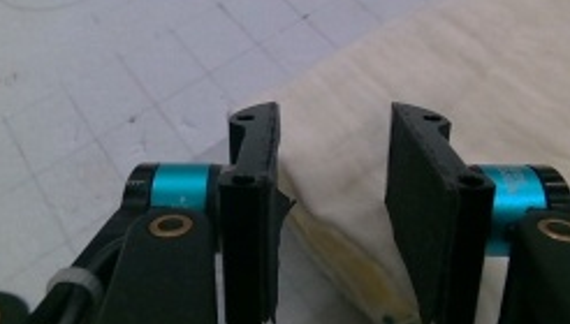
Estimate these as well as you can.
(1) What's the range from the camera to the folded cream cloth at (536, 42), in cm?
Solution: The folded cream cloth at (536, 42) sits about 15.9 centimeters away.
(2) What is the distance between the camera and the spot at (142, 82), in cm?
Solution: 15.5 centimeters.
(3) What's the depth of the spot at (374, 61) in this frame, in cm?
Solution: It's roughly 15.4 centimeters from the lens.
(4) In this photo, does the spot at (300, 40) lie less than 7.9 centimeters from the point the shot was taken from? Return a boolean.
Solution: false
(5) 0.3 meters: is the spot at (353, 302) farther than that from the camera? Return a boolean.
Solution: false
